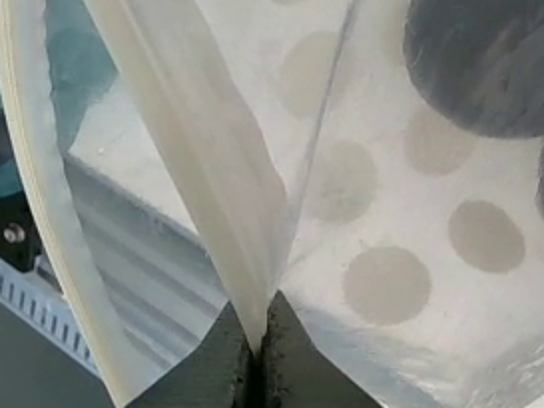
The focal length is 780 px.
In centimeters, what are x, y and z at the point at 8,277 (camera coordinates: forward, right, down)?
(54.5, -18.6, 5.1)

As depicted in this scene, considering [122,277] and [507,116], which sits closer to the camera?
[507,116]

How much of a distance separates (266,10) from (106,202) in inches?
6.86

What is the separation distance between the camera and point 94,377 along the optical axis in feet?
1.81

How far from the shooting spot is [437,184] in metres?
0.37

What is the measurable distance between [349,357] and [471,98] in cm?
15.8

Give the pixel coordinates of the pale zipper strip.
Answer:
(136, 48)

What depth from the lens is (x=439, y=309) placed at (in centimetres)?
39.1

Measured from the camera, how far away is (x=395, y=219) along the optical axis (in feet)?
1.27

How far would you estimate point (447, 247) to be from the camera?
0.38 m

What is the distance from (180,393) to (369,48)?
0.29 meters

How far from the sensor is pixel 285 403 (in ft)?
0.29

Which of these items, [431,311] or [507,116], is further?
[431,311]

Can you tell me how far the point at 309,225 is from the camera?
1.329 feet

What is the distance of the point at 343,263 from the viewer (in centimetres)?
40.7

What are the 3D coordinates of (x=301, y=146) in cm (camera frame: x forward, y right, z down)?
(39.0, 1.4, -2.9)

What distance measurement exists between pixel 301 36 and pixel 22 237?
9.64 inches

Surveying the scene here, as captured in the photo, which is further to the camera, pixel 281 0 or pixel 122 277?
pixel 122 277
